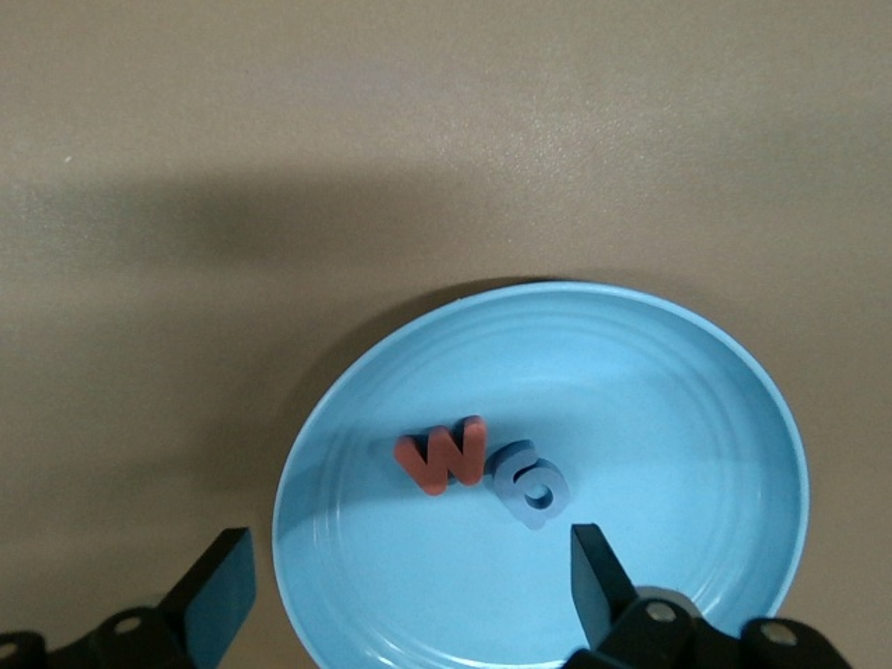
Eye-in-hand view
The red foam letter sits 20.0 cm from the camera.
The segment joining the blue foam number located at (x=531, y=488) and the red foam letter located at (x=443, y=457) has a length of 3.6 cm.
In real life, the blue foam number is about 3.3 cm long.
